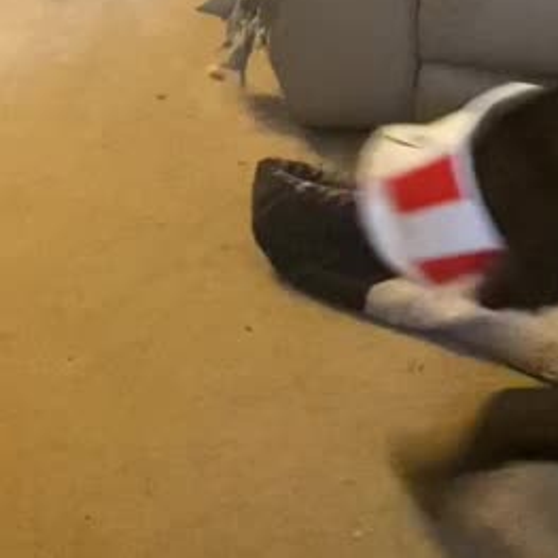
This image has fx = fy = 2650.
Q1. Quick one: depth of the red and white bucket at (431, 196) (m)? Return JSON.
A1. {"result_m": 2.72}

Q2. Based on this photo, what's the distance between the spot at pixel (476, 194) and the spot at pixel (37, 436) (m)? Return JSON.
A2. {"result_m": 0.74}

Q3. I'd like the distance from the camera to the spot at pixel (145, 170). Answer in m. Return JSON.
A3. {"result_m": 3.62}

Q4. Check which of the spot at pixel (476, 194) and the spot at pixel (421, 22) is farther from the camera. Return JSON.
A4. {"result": "spot at pixel (421, 22)"}

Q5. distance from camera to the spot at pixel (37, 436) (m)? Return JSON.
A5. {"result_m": 3.16}

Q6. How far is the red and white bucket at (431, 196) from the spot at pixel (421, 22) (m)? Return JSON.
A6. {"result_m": 0.77}

